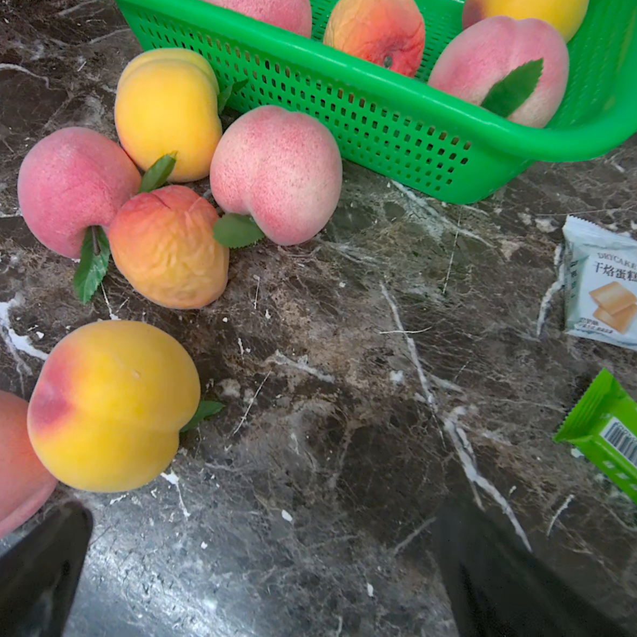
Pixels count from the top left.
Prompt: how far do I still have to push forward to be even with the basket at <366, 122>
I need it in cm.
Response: 19.4 centimeters

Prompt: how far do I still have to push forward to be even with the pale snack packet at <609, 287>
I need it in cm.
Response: 15.7 centimeters

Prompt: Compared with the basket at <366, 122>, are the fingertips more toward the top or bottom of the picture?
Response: bottom

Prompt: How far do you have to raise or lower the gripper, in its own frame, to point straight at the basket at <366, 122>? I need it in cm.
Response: 8.4 centimeters up

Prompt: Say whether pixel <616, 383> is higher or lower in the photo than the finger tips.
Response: higher

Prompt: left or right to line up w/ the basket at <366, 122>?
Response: right

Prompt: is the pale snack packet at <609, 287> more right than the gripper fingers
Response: yes

